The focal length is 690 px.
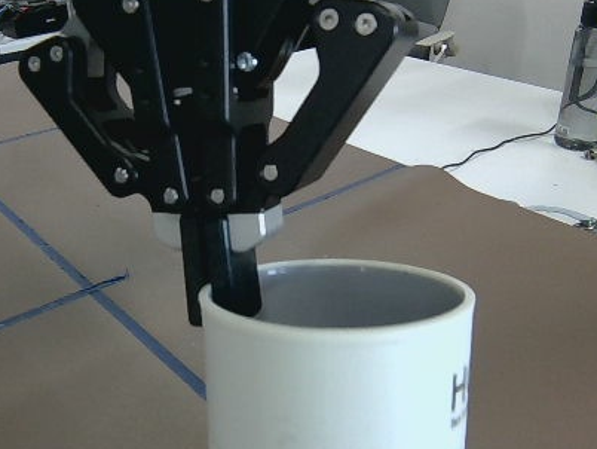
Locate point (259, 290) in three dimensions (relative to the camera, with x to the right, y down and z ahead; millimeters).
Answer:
(-12, 21, 216)

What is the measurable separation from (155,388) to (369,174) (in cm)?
40.8

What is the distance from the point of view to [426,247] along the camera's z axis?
641mm

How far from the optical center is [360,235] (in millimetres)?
662

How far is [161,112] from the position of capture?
0.702 ft

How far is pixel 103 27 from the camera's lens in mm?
217

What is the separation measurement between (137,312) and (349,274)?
35.5cm

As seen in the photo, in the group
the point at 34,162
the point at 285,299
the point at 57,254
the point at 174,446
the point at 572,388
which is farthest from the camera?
the point at 34,162

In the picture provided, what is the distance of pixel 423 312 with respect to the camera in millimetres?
210

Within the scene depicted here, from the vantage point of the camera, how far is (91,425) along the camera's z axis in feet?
1.410

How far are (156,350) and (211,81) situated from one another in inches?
13.17

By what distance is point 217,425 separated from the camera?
0.602ft

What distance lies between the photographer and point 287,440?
0.170 metres

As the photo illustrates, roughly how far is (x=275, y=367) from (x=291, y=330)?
0.41 inches

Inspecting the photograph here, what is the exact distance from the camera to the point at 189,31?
0.207 m

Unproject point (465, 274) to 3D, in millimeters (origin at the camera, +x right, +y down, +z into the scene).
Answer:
(142, 43, 602)

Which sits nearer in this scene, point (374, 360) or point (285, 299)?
point (374, 360)

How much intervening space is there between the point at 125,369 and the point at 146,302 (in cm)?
8.6

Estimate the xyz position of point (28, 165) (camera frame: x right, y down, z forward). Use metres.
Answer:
(-0.329, -0.072, 0.814)

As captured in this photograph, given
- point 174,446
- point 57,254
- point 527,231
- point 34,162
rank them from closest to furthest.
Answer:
point 174,446 → point 57,254 → point 527,231 → point 34,162

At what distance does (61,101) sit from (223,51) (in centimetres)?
6.5

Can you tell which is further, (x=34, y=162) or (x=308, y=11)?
(x=34, y=162)

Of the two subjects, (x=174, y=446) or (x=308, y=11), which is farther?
(x=174, y=446)
